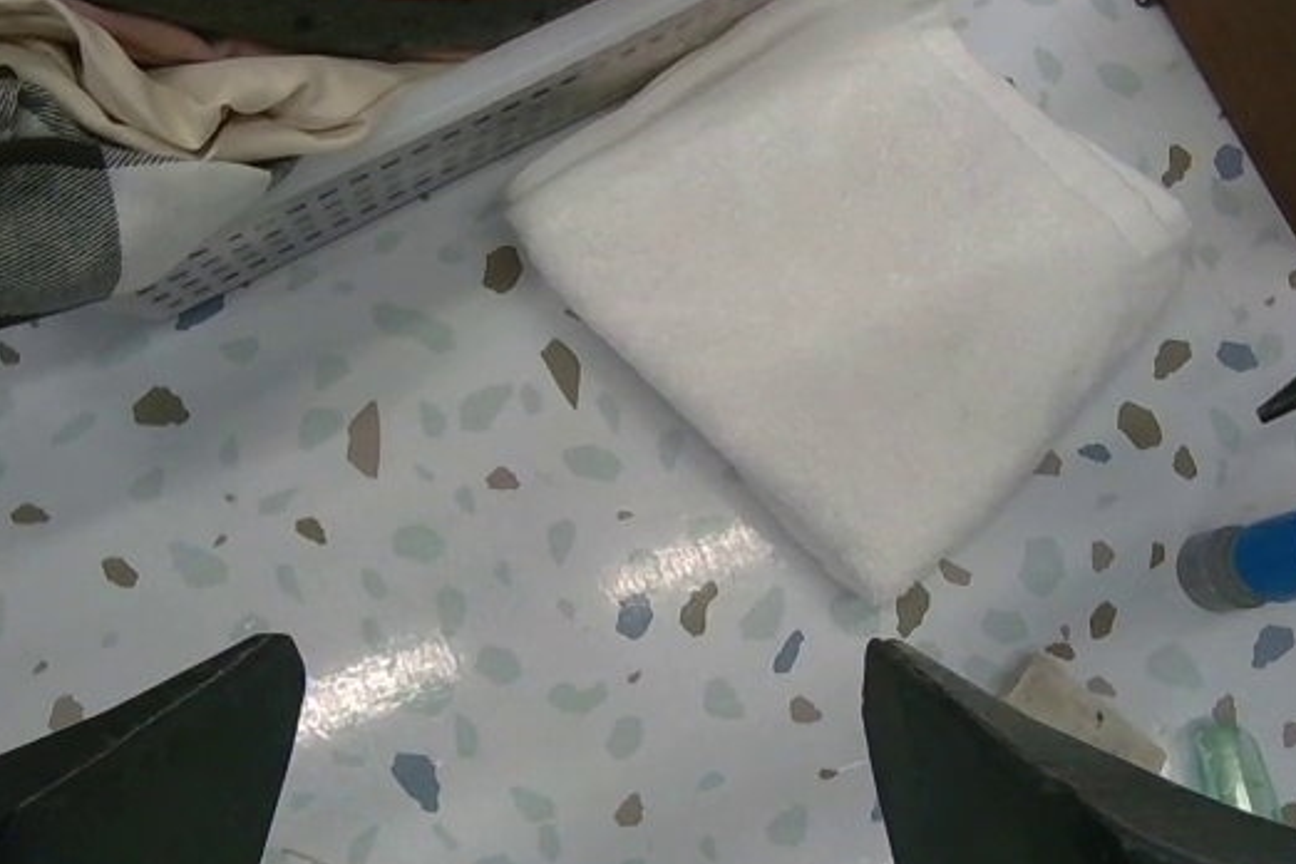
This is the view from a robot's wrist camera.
true width of the white cloth near 867,266 = 18.1cm
the white cloth near 867,266 or the organizer near 507,93 in front = The organizer
